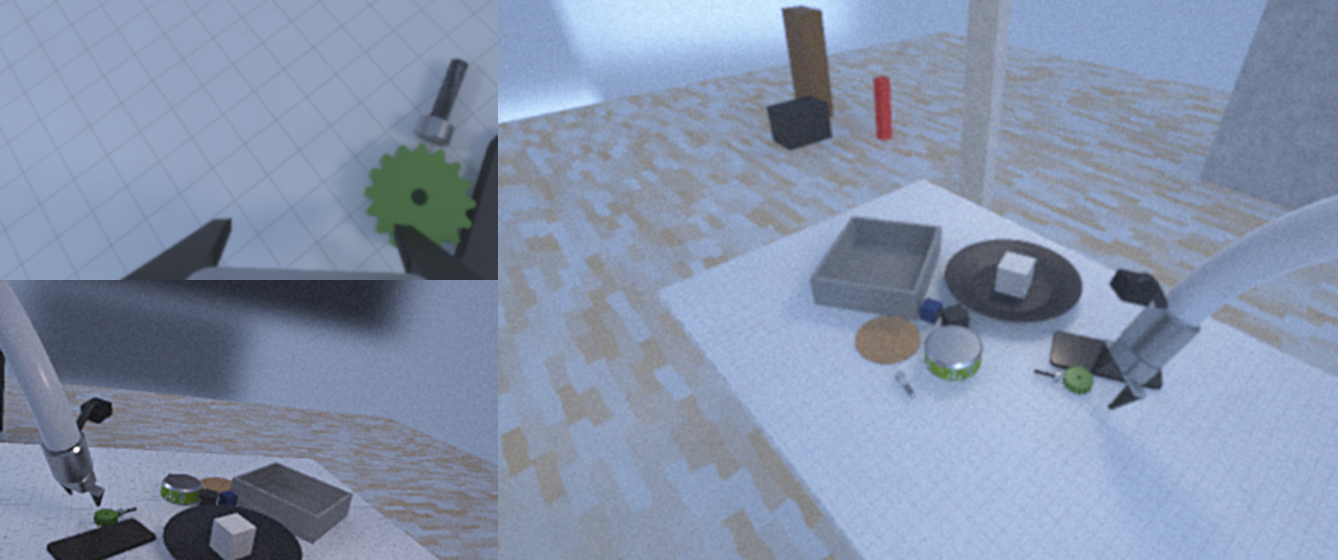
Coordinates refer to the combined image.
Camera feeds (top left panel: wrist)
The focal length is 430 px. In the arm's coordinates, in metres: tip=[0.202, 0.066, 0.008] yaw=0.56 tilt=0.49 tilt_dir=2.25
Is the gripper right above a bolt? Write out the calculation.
Bolt: pixel (438, 123)
Going straight down, the gripper lands at: (317, 226)
Gap right in the image ~ 0.048 m
Gap up in the image ~ 0.041 m
Image right, in the arm's axes = (cos(yaw), sin(yaw)) = (cos(0.56), sin(0.56)) = (0.847, 0.531)
Image up, in the arm's axes = (-sin(yaw), cos(yaw)) = (-0.531, 0.847)
Move = gap right * image right + gap up * image up = 0.048 * (0.847, 0.531) + 0.041 * (-0.531, 0.847) = (0.019, 0.060) m
New position = tip + move = (0.202, 0.066) + (0.019, 0.060) = (0.221, 0.126) m
Length of the move = sqrt(0.019**2 + 0.060**2) = 0.063 m
Lined up (within 0.02 m)? 0.063 >= 0.02, so no
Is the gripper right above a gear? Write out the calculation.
Gear: pixel (435, 195)
Going straight down, the gripper lands at: (317, 226)
Gap right in the image ~ 0.045 m
Gap up in the image ~ 0.013 m
Image right, in the arm's axes = (cos(yaw), sin(yaw)) = (cos(0.56), sin(0.56)) = (0.847, 0.531)
Image up, in the arm's axes = (-sin(yaw), cos(yaw)) = (-0.531, 0.847)
Move = gap right * image right + gap up * image up = 0.045 * (0.847, 0.531) + 0.013 * (-0.531, 0.847) = (0.031, 0.035) m
New position = tip + move = (0.202, 0.066) + (0.031, 0.035) = (0.233, 0.101) m
Length of the move = sqrt(0.031**2 + 0.035**2) = 0.047 m
Lined up (within 0.02 m)? 0.047 >= 0.02, so no
